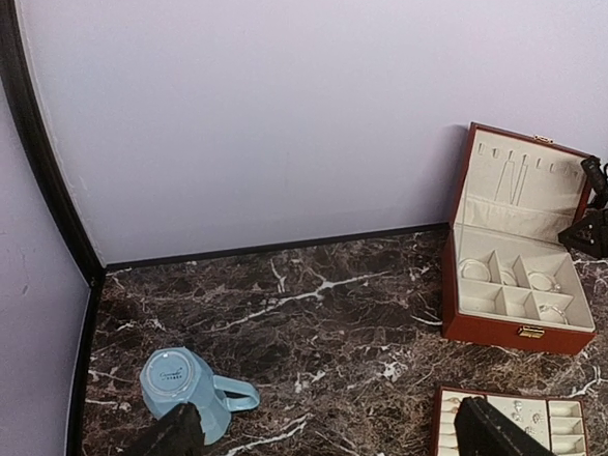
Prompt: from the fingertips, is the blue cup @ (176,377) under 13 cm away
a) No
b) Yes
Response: a)

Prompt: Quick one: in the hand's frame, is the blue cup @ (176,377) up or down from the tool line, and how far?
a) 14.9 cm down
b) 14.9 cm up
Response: a)

